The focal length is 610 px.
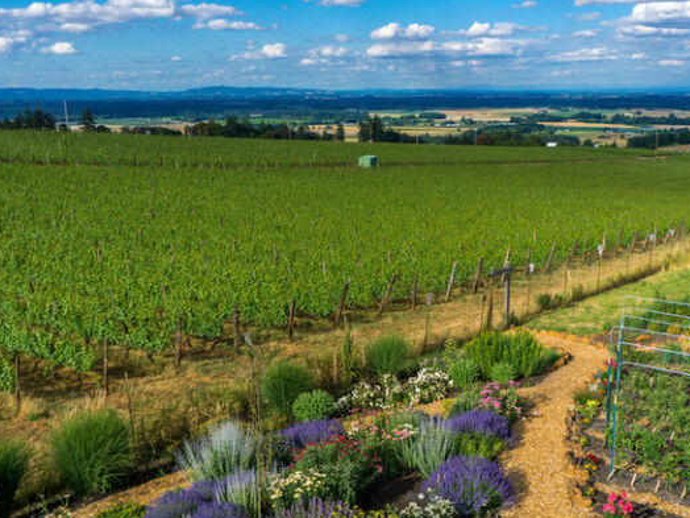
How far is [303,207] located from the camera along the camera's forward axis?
1492 inches

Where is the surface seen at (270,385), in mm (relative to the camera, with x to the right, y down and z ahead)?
(-1333, 2283, 11082)

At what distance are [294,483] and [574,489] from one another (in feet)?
11.9

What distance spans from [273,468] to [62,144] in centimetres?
6904

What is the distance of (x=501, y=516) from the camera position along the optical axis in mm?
7456

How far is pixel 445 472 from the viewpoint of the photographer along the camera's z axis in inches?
303

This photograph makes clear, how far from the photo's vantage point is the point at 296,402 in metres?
10.7

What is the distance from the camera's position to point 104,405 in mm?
10218

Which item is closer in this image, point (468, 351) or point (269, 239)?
point (468, 351)

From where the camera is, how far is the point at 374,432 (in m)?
9.33

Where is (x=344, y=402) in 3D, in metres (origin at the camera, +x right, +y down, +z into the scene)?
(0.00, 2.63, 11.15)

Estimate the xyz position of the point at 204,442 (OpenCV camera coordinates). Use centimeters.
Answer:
(-200, 262, 885)

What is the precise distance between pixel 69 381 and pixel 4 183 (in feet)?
107

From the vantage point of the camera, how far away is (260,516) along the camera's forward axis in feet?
22.1

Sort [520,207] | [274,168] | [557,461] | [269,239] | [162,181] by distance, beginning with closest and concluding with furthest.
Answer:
[557,461] < [269,239] < [520,207] < [162,181] < [274,168]

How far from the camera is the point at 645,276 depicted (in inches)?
936

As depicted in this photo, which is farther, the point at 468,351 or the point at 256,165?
the point at 256,165

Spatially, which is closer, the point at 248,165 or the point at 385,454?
the point at 385,454

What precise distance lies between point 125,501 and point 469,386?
6.12 meters

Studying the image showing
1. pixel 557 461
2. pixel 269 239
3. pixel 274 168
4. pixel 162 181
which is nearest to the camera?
pixel 557 461

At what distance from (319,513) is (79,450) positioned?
4016 millimetres

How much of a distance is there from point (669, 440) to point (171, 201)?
3396 centimetres

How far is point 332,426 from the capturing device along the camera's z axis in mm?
9474
